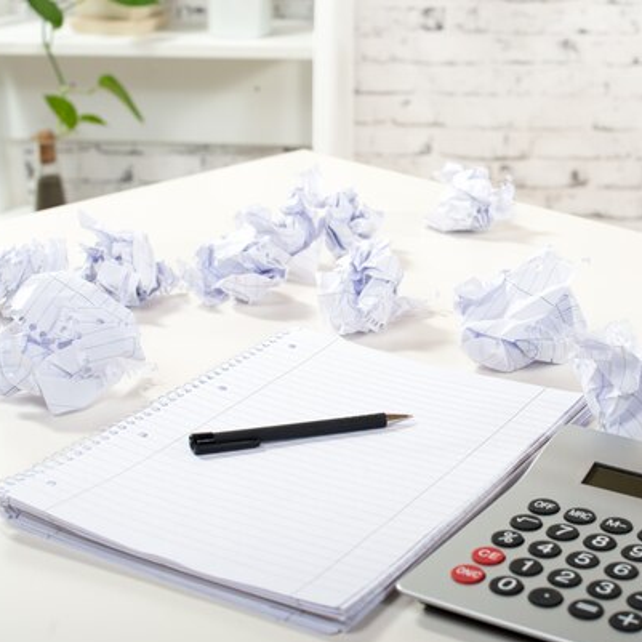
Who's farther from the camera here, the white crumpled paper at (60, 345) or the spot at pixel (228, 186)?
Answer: spot at pixel (228, 186)
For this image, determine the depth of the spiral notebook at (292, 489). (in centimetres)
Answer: 125.1
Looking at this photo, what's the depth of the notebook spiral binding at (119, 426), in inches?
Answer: 52.5
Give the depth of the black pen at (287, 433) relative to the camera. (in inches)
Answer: 51.6
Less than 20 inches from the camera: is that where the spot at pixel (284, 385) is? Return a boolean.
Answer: false
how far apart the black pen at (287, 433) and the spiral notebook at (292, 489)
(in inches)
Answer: 2.7
